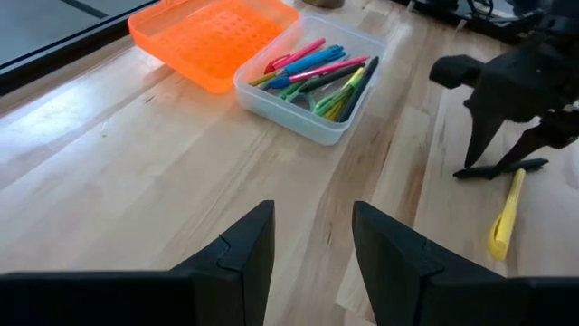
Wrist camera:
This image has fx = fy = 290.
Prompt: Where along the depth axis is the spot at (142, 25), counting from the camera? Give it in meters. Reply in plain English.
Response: 0.329 meters.

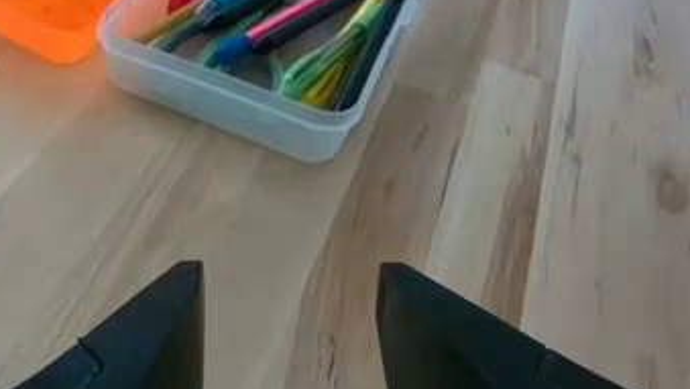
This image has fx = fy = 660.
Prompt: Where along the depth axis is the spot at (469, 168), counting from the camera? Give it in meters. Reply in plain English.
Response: 0.346 meters.

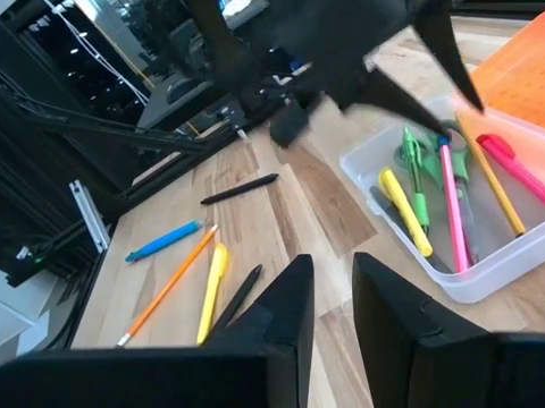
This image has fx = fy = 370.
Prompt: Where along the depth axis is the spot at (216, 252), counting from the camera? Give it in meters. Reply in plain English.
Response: 0.439 meters.

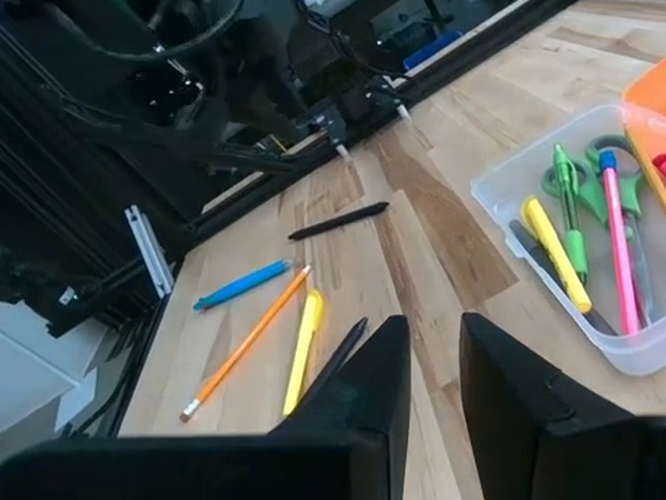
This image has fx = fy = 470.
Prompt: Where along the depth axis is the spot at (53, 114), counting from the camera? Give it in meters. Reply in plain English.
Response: 0.683 meters.

